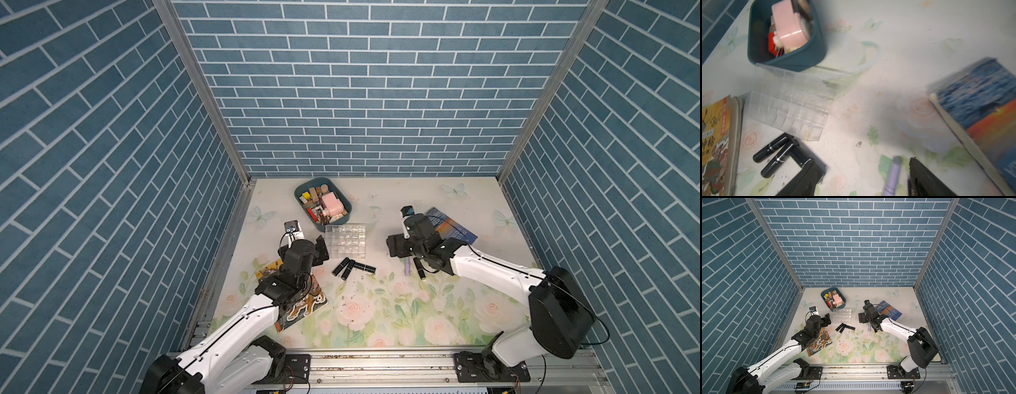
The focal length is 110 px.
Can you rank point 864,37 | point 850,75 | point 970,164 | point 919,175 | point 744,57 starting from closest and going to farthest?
point 919,175
point 970,164
point 850,75
point 864,37
point 744,57

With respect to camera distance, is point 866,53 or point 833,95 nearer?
point 833,95

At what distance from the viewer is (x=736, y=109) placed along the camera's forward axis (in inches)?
10.62

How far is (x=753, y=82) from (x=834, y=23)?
0.284m

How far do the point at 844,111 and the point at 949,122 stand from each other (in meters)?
0.196

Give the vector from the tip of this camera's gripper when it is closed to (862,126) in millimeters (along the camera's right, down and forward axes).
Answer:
(3, -3, 129)

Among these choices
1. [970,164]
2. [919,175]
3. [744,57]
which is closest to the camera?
[919,175]

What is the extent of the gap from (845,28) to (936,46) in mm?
241

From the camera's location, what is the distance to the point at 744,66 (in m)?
0.337

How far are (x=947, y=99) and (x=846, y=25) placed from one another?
12.14 inches

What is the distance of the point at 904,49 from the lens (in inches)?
10.51

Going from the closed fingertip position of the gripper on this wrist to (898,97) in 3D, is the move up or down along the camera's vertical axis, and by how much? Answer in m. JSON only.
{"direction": "up", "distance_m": 0.059}

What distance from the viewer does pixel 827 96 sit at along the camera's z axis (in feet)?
0.841

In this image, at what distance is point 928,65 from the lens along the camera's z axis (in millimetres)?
245

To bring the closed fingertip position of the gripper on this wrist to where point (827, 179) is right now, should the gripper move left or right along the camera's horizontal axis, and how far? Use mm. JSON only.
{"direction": "left", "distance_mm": 61}

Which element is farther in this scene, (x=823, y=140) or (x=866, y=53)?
(x=866, y=53)

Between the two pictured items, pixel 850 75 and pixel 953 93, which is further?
pixel 850 75

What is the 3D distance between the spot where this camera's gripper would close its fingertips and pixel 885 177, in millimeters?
127

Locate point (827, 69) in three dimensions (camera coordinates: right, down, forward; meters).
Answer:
(-0.086, -0.077, 0.283)

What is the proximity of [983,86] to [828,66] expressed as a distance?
12.59 inches

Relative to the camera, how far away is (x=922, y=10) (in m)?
0.299

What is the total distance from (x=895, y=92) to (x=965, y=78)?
0.131 metres

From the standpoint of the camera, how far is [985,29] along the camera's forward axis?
25.3cm

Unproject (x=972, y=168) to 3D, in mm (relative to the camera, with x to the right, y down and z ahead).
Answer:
(178, 100, 176)

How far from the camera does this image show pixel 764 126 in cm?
26.0

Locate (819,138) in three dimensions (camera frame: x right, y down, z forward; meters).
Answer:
(-0.087, 0.071, 0.230)

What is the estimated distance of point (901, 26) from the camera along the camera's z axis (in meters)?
0.292
